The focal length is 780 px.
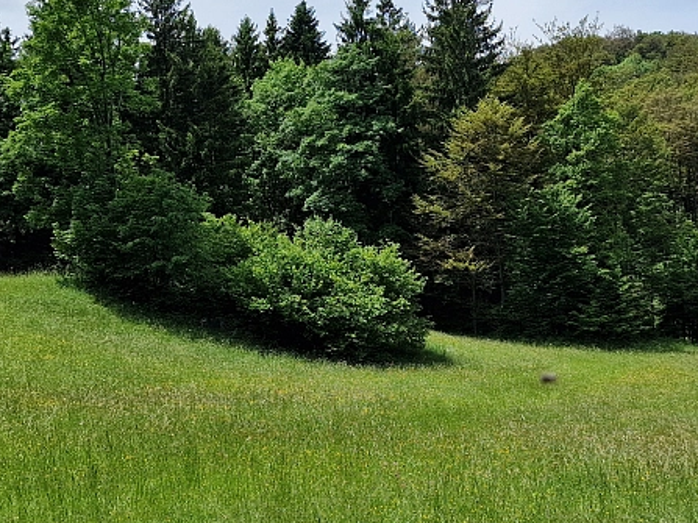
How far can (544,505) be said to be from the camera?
10.2 metres

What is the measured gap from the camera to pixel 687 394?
25.1 m

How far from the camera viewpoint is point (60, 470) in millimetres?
11041

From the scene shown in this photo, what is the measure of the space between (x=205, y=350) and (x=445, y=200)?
791 inches

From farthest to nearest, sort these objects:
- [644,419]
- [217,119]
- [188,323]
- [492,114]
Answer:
[217,119] → [492,114] → [188,323] → [644,419]

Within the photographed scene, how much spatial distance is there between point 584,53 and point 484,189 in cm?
1782

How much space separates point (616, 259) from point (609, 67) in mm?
26276

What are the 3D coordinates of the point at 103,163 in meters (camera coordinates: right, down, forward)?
(-10.25, -4.02, 34.27)

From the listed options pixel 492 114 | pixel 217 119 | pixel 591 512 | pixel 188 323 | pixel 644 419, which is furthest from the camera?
pixel 217 119

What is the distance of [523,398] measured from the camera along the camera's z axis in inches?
898

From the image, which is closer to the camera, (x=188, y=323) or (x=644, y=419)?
(x=644, y=419)

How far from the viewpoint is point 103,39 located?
34.5 metres

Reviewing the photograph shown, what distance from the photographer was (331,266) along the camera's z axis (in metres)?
30.6

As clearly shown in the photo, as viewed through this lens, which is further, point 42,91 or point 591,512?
point 42,91

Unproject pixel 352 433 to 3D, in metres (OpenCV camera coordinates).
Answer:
(0.08, 3.37, 15.04)

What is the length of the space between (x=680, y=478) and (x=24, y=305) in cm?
2555

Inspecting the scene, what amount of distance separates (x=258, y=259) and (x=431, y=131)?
1912 centimetres

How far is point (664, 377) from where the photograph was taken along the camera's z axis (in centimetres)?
2902

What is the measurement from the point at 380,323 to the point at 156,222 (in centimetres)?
1012

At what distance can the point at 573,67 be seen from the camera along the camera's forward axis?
53.1 metres

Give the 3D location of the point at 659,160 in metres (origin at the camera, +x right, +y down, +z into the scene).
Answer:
(20.42, -6.54, 51.24)

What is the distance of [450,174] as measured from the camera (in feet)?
139
